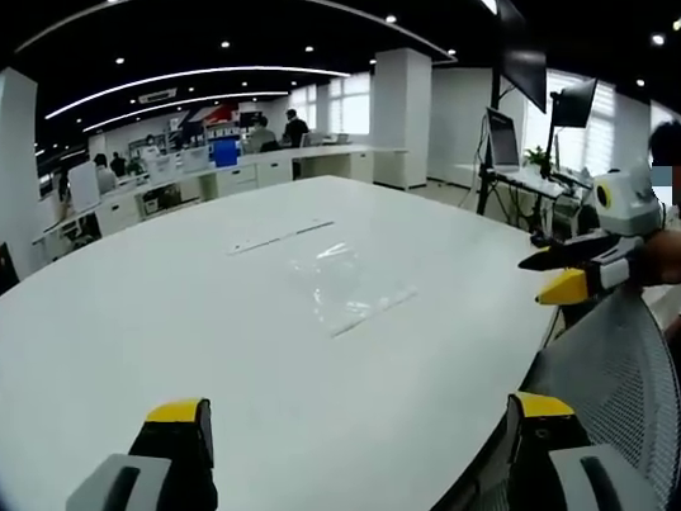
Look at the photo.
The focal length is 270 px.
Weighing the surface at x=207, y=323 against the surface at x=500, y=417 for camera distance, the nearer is the surface at x=500, y=417.
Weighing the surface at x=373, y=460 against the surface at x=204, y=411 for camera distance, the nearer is the surface at x=204, y=411.
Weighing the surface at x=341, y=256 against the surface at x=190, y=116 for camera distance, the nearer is the surface at x=341, y=256.
